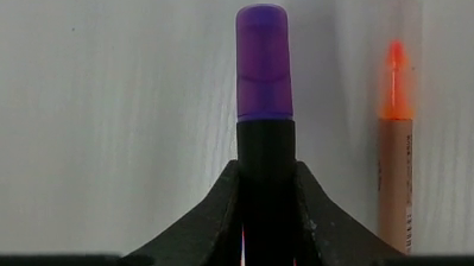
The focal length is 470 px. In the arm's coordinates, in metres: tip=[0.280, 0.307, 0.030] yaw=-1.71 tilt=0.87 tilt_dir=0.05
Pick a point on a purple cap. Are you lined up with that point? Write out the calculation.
Purple cap: at (264, 83)
Spot straight below the gripper: (280, 165)
Offset right in the picture ~ 0.003 m
Offset up in the picture ~ 0.028 m
Picture right, in the arm's axes = (cos(yaw), sin(yaw)) = (cos(-1.71), sin(-1.71)) = (-0.139, -0.990)
Picture up, in the arm's axes = (-sin(yaw), cos(yaw)) = (0.990, -0.139)
Move = offset right * picture right + offset up * picture up = 0.003 * (-0.139, -0.990) + 0.028 * (0.990, -0.139) = (0.027, -0.007) m
Target = tip + move = (0.280, 0.307) + (0.027, -0.007) = (0.307, 0.300) m
Distance to move = sqrt(0.027**2 + (-0.007)**2) = 0.028 m
Lined up (within 0.02 m)? 0.028 >= 0.02, so no
